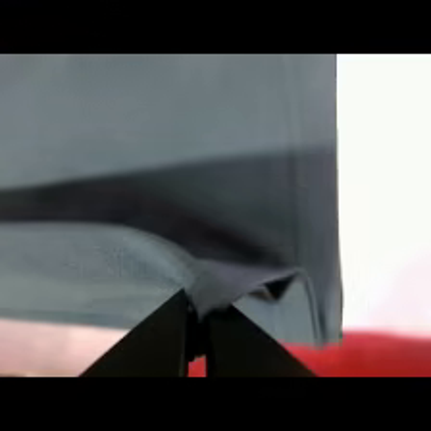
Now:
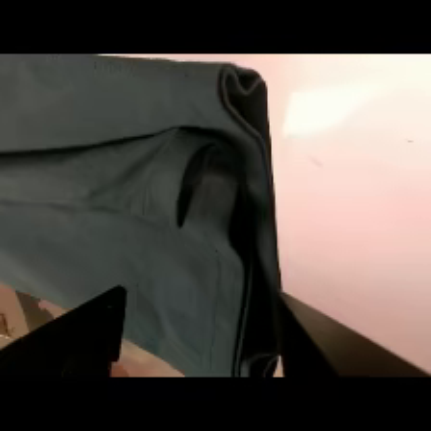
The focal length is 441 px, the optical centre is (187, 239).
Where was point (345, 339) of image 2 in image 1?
on the gripper
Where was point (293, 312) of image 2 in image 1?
on the gripper
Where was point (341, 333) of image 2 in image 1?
on the gripper
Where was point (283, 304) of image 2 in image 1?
on the gripper
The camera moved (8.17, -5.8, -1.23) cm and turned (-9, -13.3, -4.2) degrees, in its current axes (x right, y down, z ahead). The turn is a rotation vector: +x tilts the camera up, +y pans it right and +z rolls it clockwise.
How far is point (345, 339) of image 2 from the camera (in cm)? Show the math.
Match in image 1: it moves with the camera, so can't triangulate
Depth by eye ≈ 12.0 cm
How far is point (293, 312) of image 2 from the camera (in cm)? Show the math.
Match in image 1: it moves with the camera, so can't triangulate
Depth by eye ≈ 14.0 cm
